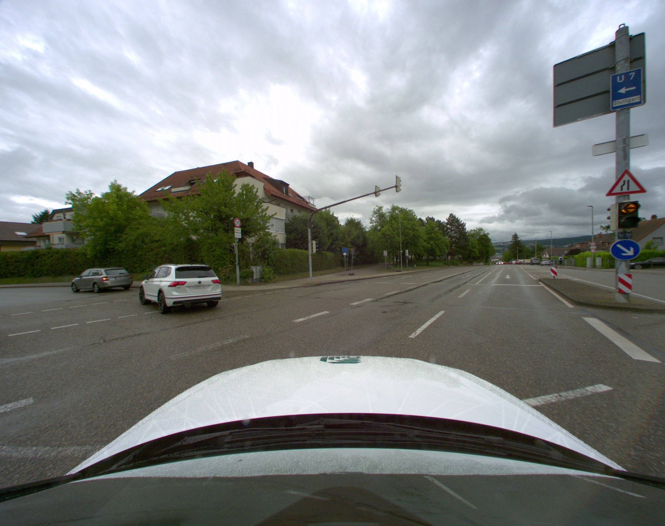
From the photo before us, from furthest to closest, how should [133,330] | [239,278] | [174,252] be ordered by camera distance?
[174,252]
[239,278]
[133,330]

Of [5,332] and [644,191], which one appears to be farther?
[644,191]

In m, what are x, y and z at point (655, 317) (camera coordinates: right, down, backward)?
(8.43, 1.46, -6.59)

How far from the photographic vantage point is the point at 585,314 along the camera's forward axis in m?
6.42

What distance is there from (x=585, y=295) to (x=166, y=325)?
13.7 meters

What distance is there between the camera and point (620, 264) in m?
31.7

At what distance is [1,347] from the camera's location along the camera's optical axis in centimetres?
503

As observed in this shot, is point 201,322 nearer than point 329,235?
Yes

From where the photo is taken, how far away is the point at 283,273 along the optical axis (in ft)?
71.3

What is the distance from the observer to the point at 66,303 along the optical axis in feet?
35.9

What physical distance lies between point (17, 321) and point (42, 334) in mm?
2954

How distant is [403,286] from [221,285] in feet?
33.7

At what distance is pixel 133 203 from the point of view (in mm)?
24969

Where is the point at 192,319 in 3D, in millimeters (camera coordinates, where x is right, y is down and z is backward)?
(-4382, 1721, -7523)

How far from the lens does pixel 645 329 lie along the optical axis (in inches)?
199

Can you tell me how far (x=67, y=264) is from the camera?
24.7 m

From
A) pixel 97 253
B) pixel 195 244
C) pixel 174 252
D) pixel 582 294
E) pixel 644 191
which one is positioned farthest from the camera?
pixel 97 253

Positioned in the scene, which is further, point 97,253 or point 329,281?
point 97,253

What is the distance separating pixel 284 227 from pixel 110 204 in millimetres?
15581

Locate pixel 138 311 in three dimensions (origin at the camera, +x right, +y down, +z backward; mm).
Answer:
(-6774, 1699, -8492)

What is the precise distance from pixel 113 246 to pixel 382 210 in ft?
104

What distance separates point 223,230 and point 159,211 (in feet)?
62.1

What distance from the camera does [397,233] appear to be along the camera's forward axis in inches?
1609
